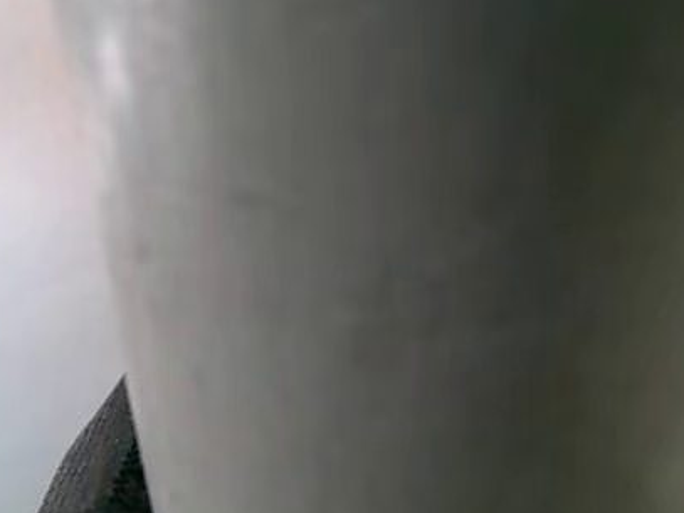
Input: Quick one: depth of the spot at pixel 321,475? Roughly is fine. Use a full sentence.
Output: From the viewpoint of this photo, the spot at pixel 321,475 is 2in away.
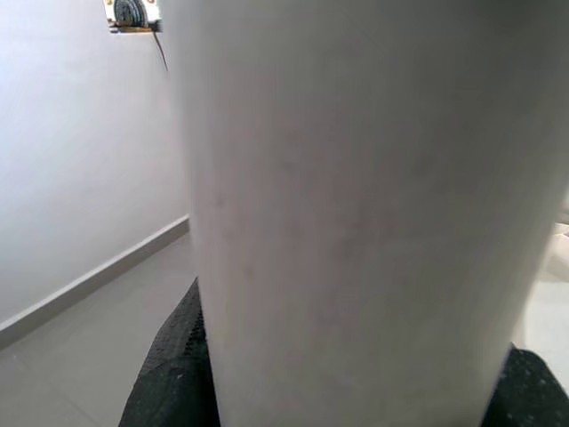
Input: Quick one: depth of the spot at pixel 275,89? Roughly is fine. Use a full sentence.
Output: From the viewpoint of this photo, the spot at pixel 275,89 is 2in away.
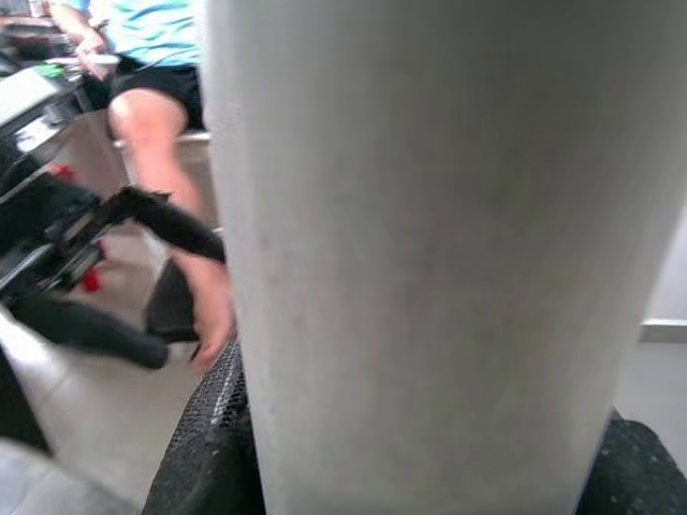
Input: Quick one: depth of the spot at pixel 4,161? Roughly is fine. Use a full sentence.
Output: From the viewpoint of this photo, the spot at pixel 4,161 is 7in away.
